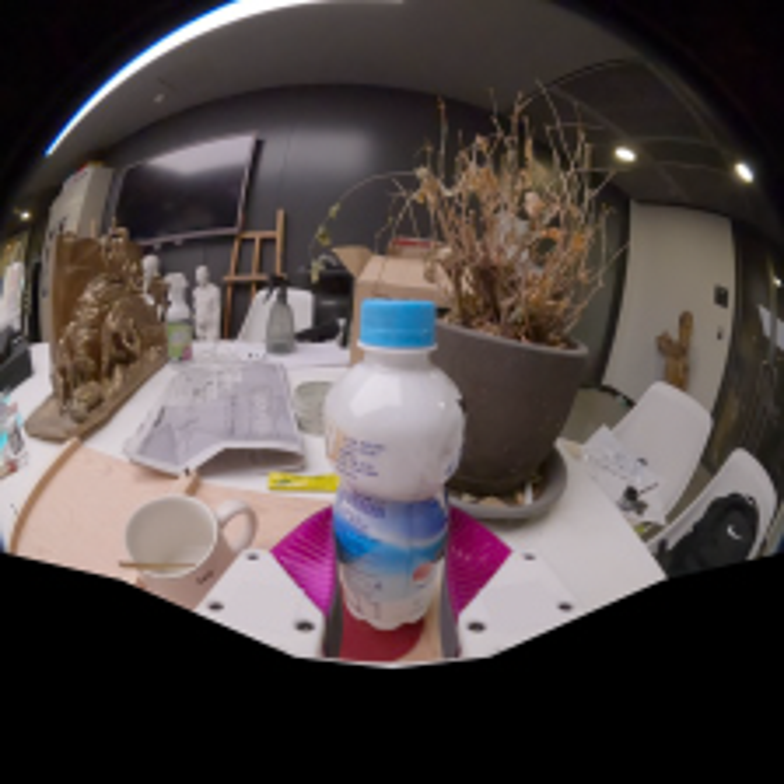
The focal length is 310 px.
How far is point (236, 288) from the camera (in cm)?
207.8
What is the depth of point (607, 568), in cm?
23.8
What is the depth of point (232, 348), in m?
0.759
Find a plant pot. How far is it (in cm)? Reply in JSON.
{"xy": [519, 397], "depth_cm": 27.1}
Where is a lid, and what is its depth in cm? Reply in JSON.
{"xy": [386, 323], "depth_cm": 10.3}
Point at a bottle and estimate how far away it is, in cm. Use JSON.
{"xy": [393, 425], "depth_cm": 9.9}
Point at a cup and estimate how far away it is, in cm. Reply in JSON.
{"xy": [169, 530], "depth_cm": 18.3}
